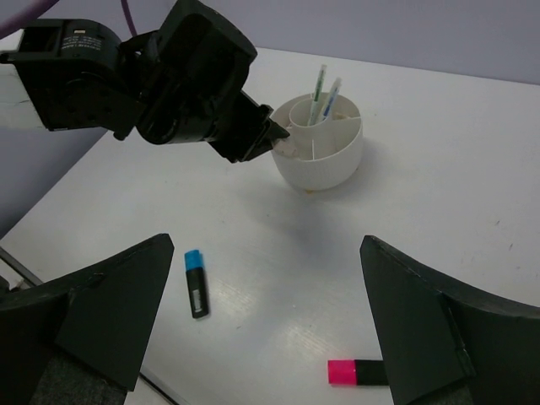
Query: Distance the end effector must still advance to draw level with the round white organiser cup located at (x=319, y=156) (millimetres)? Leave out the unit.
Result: 298
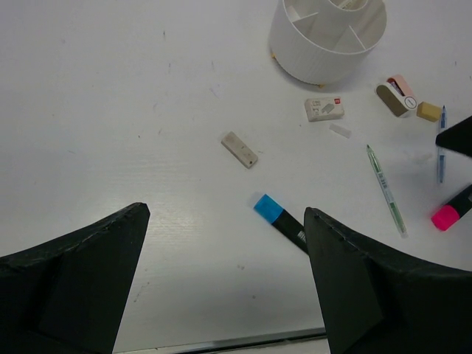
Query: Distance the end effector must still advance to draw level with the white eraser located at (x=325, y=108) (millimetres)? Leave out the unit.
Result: 274
